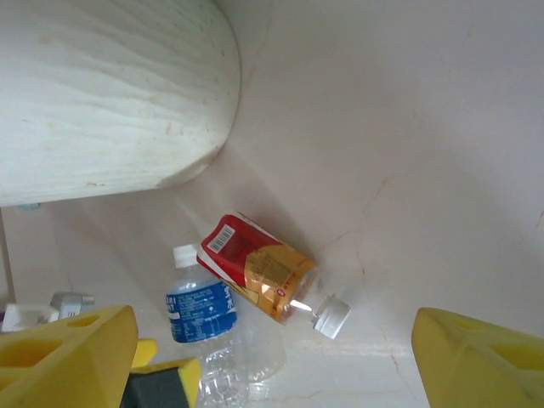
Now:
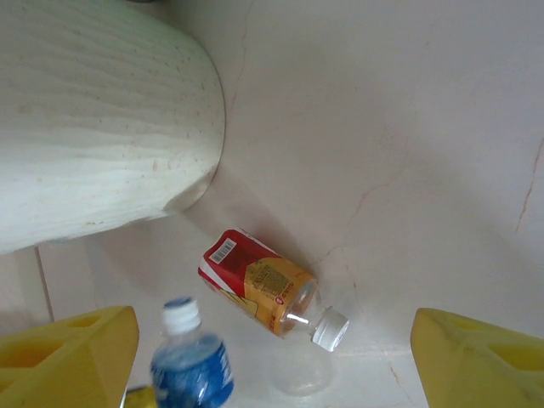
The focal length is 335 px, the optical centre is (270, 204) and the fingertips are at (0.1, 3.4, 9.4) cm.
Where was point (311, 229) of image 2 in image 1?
[318, 214]
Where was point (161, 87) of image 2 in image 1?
[185, 44]
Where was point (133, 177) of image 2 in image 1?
[145, 137]
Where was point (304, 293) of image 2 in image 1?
[305, 279]
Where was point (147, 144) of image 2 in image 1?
[164, 103]
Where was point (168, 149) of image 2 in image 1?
[184, 112]
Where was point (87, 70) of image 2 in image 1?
[115, 10]
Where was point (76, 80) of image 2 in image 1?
[103, 18]
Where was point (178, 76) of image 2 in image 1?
[200, 37]
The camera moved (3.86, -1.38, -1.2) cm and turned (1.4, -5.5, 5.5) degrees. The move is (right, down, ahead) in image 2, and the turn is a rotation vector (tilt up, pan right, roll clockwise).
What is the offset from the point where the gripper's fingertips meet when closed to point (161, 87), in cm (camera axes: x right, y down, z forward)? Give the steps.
Match in image 1: (185, 44)
Lens distortion: small
Corrected for the turn = (185, 44) rotated by (-1.4, 5.5, -5.5) degrees = (205, 64)
Parallax in x = 205 - 161 = 44 px
Pixels from centre = 205 - 270 = -65 px
Depth = (focal length * move right - pixels from centre * move ahead) / parallax = (335 * 3.86 - (-65) * (-1.2)) / 44 = (1293.1 - 78) / 44 = 1215.1 / 44 = 27.6 cm
Right of the camera = (x - centre x) * depth / focal length = (161 - 270) * 27.6 / 335 = -9.0 cm
Down from the camera = (y - centre y) * depth / focal length = (87 - 204) * 27.6 / 335 = -9.6 cm
Offset = (right, down, depth) - fingertips = (-9.0, -9.6, 27.6) - (0.1, 3.4, 9.4) = (-9.1, -13.0, 18.2) cm
Between the fingers? no
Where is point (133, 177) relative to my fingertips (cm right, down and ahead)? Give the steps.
Match in image 1: (145, 137)
Lens distortion: small
Corrected for the turn = (145, 137) rotated by (-1.4, 5.5, -5.5) degrees = (176, 158)
Parallax in x = 176 - 133 = 43 px
Pixels from centre = 176 - 270 = -94 px
Depth = (focal length * move right - pixels from centre * move ahead) / parallax = (335 * 3.86 - (-94) * (-1.2)) / 43 = (1293.1 - 112.8) / 43 = 1180.3 / 43 = 27.4 cm
Right of the camera = (x - centre x) * depth / focal length = (133 - 270) * 27.4 / 335 = -11.2 cm
Down from the camera = (y - centre y) * depth / focal length = (177 - 204) * 27.4 / 335 = -2.2 cm
Offset = (right, down, depth) - fingertips = (-11.2, -2.2, 27.4) - (0.1, 3.4, 9.4) = (-11.3, -5.6, 18.0) cm
Between the fingers? no
